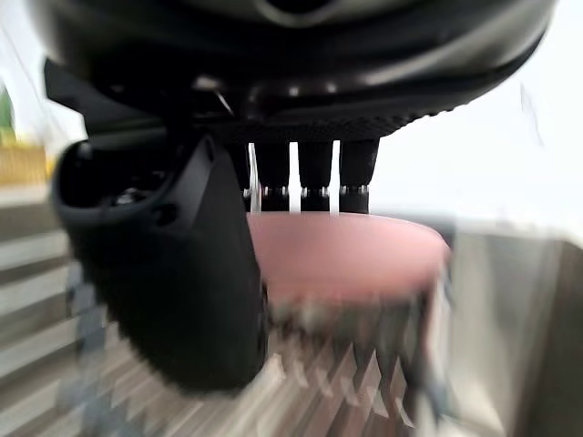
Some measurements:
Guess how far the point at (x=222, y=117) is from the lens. Maybe 2.4 inches.
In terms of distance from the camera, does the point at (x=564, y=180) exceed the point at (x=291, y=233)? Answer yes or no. Yes
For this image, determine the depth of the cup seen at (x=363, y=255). About 3.2 inches from the camera.
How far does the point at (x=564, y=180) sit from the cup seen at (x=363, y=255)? ~13.7 inches
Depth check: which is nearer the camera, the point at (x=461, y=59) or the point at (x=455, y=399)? The point at (x=461, y=59) is closest.
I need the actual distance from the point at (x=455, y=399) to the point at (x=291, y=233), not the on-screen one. About 9.1 inches.
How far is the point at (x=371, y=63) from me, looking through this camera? 1.9 inches or so.
